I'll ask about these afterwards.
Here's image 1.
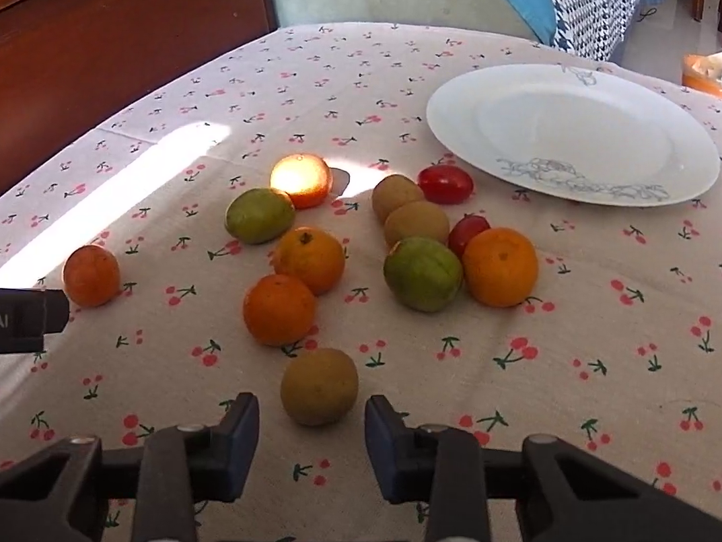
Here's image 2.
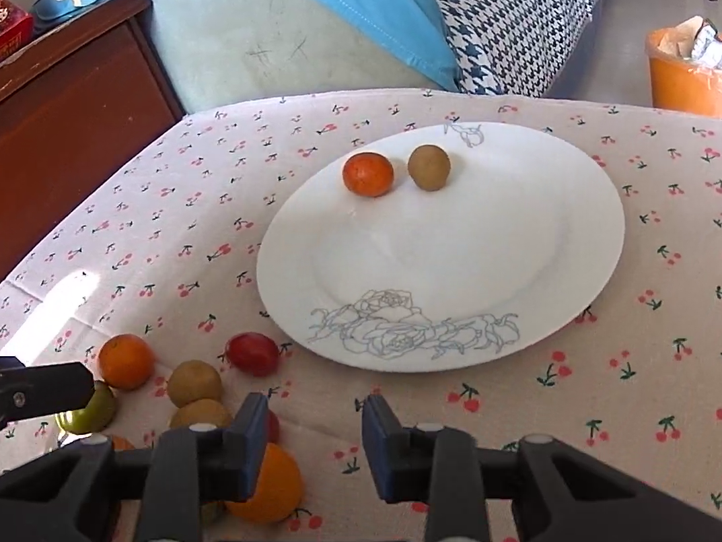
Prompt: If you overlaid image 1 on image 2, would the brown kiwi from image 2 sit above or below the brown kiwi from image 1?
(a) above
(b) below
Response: (a)

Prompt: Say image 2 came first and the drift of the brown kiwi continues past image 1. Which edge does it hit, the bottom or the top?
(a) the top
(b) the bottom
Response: (b)

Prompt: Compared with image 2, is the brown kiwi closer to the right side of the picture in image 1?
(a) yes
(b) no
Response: (b)

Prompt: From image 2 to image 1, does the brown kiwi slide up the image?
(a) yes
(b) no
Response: (b)

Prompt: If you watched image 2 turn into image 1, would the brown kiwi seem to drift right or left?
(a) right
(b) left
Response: (b)

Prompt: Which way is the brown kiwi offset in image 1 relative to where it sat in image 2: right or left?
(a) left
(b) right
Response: (a)

